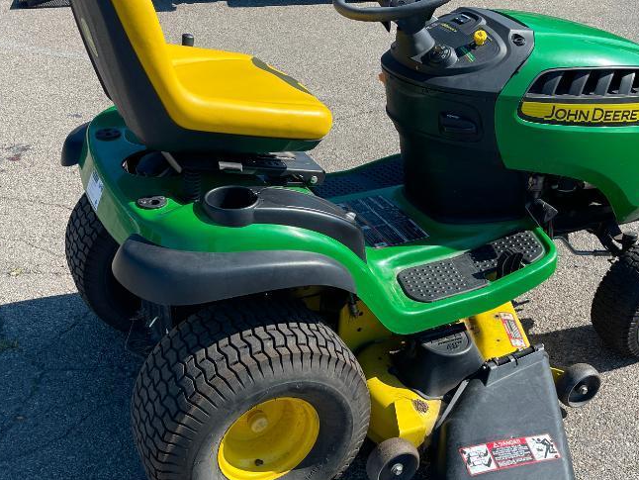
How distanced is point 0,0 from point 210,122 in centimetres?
585

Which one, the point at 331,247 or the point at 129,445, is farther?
the point at 129,445

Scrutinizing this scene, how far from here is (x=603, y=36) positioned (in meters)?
2.88

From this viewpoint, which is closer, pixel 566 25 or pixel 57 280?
pixel 566 25

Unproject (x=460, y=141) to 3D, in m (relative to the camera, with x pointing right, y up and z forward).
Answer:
(0.47, 0.33, 2.72)

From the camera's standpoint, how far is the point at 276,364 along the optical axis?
218cm

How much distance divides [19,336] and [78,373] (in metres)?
0.38

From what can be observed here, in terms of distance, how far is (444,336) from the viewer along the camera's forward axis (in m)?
2.65

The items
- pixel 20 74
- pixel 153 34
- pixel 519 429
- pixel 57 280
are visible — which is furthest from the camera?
pixel 20 74

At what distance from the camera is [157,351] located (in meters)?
2.25

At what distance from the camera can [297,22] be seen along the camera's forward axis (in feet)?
22.2

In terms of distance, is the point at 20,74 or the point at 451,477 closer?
the point at 451,477

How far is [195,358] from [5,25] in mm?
5396

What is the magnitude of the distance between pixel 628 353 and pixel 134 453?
1.87 metres

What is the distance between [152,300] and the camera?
2.07m

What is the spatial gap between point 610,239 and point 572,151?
1.84ft

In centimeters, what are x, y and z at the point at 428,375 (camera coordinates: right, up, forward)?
(35, -44, 260)

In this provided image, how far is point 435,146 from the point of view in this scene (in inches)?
110

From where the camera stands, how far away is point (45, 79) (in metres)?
5.68

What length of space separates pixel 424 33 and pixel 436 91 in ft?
0.63

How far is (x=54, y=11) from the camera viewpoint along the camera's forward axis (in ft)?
22.7

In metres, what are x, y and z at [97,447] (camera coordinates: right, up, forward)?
(-0.75, -0.70, 2.78)

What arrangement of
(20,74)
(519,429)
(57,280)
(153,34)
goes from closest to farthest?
(153,34) < (519,429) < (57,280) < (20,74)
